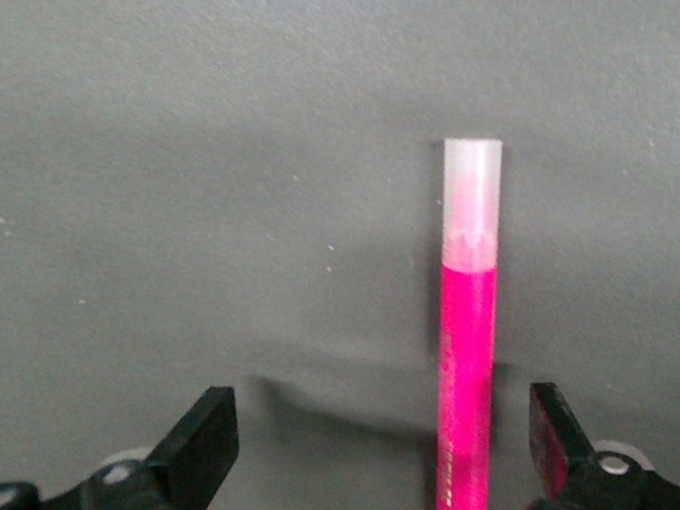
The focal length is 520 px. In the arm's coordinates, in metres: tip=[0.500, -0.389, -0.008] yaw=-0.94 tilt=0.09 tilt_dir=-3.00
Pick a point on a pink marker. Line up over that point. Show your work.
Pink marker: at (469, 340)
Where the gripper would land: (385, 420)
Gap right in the image ~ 0.026 m
Gap up in the image ~ 0.032 m
Image right, in the arm's axes = (cos(yaw), sin(yaw)) = (cos(-0.94), sin(-0.94)) = (0.590, -0.808)
Image up, in the arm's axes = (-sin(yaw), cos(yaw)) = (0.808, 0.590)
Move = gap right * image right + gap up * image up = 0.026 * (0.590, -0.808) + 0.032 * (0.808, 0.590) = (0.041, -0.002) m
Goal = tip + move = (0.500, -0.389) + (0.041, -0.002) = (0.541, -0.391) m
Distance to move = sqrt(0.041**2 + (-0.002)**2) = 0.041 m
Already lined up (within 0.02 m)? 0.041 >= 0.02, so no
